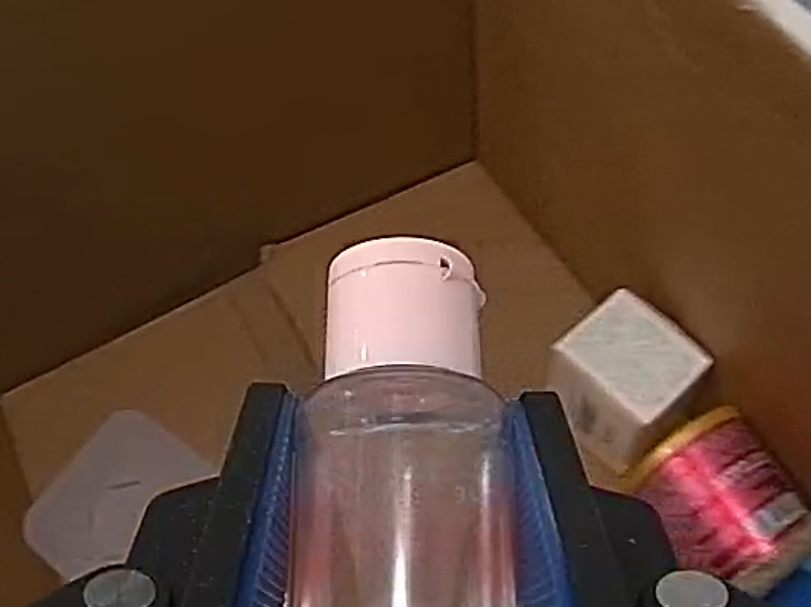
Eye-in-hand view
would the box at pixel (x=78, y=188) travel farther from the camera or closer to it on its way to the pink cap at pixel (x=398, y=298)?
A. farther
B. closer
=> B.
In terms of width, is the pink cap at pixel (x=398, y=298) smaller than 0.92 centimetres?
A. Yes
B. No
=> B.
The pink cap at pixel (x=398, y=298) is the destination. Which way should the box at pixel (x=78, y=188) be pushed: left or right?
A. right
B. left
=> A.
